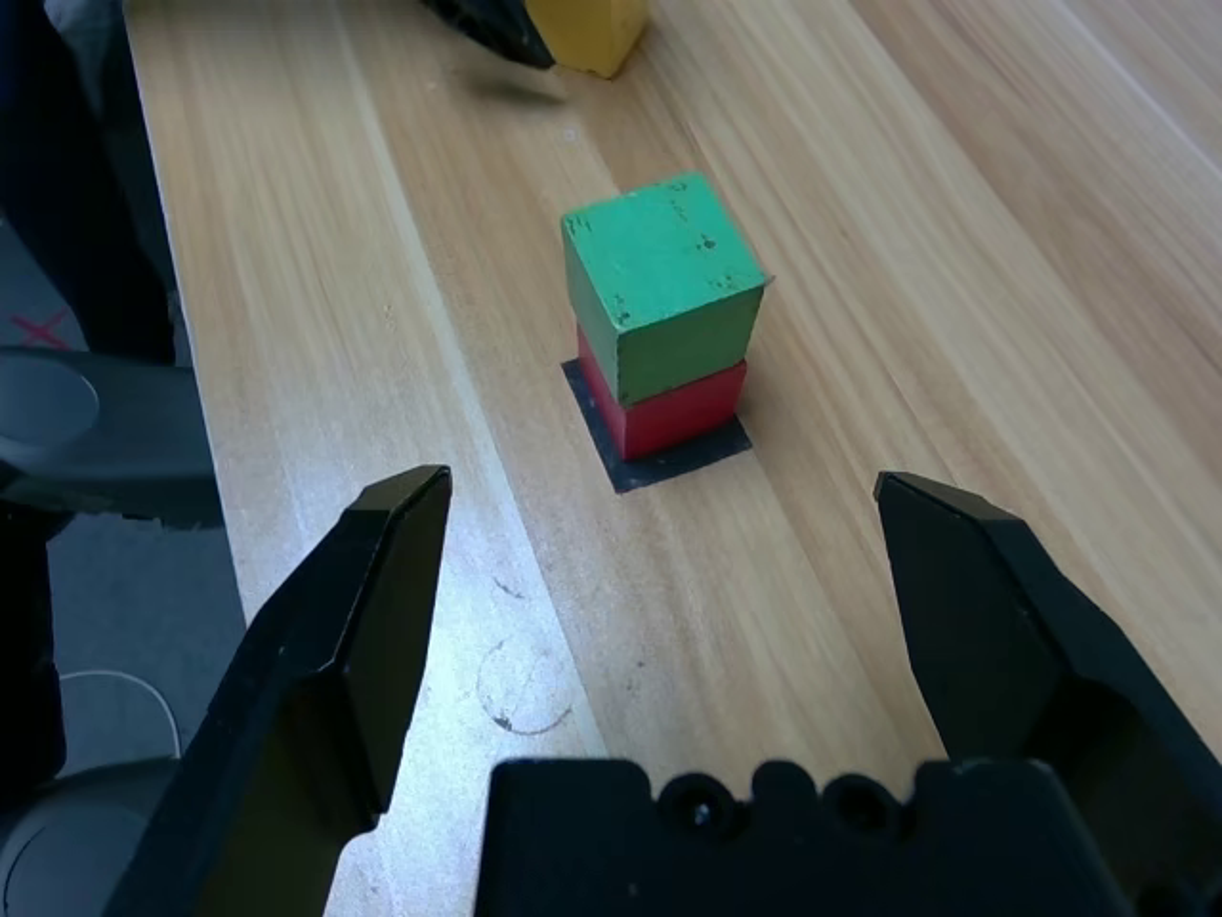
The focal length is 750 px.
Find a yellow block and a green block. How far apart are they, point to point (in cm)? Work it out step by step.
Yellow block: at (592, 37), depth ≈ 31.4 cm
Green block: at (669, 281), depth ≈ 19.2 cm
Offset in the image plane ≈ 13.3 cm
Depth offset = 31.4 - 19.2 = 12.2 cm
Straight-line distance = √(offset in the image plane² + depth offset²) = √(13.3² + 12.2²) = 18.0 cm
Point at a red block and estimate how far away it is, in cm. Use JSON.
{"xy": [694, 409], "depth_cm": 23.9}
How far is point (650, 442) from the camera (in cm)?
24.8
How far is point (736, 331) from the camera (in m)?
0.207
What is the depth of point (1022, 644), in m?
0.086
